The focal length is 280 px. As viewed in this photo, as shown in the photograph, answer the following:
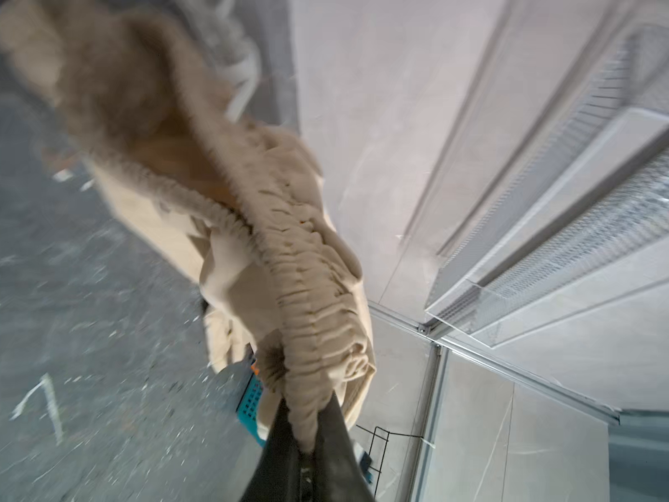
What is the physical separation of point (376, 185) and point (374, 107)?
0.467ft

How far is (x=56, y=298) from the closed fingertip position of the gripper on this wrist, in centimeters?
17.8

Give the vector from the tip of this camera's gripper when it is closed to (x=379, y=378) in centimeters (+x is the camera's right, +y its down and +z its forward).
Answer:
(15.1, 33.5, 84.1)

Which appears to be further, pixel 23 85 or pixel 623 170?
pixel 623 170

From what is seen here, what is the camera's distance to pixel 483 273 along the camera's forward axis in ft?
1.819

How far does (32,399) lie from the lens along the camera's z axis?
16.8 cm

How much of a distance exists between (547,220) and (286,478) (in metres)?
0.485

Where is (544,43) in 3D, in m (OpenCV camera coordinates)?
(0.191, -0.179, 0.271)

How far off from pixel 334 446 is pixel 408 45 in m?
0.361

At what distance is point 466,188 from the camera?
1.428 feet

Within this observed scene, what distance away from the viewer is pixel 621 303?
502mm

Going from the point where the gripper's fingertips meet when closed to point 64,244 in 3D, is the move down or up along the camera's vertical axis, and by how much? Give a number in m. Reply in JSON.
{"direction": "up", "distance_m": 0.051}

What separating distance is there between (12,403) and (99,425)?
9.4 cm

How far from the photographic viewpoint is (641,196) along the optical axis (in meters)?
0.328

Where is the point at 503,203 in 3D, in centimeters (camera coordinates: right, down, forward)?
(24.0, -6.5, 42.7)

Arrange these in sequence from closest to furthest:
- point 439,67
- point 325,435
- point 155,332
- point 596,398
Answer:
1. point 325,435
2. point 155,332
3. point 439,67
4. point 596,398

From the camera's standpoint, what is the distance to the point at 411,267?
687mm

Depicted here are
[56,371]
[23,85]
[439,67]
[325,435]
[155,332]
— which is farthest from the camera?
[439,67]

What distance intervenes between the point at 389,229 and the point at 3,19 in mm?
553

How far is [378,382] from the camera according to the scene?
932mm

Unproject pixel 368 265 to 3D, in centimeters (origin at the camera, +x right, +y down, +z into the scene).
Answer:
(8.8, 3.4, 76.1)

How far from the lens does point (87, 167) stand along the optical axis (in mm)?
151

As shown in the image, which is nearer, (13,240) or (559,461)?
(13,240)

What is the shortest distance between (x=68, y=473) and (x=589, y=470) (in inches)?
45.95

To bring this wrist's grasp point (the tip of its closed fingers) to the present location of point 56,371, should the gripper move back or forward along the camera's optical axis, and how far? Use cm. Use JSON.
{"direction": "forward", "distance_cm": 8.1}

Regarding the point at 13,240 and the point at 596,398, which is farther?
the point at 596,398

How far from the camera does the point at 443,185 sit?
447 mm
